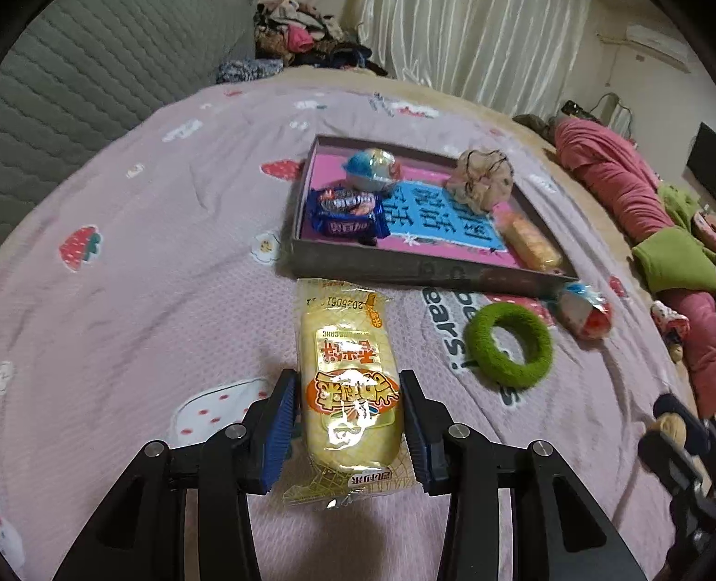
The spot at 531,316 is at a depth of 0.206m.
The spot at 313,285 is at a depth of 0.130m.
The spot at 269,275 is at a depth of 0.214m.
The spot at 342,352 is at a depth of 0.110m.
